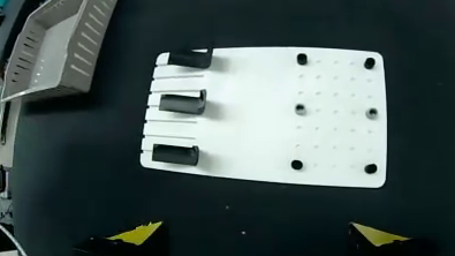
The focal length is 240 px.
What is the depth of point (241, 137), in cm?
27.3
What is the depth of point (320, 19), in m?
0.285
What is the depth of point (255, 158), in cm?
26.7
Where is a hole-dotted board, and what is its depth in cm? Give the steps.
Pixel: (249, 135)
Edge pixels: (262, 180), (269, 47)
Apparent size = sqrt((269 - 262)^2 + (180 - 47)^2) = 133 px
Real size: about 15.7 cm
Distance = focal length * real size / apparent size = 240 * 15.7 / 133 = 28.3 cm
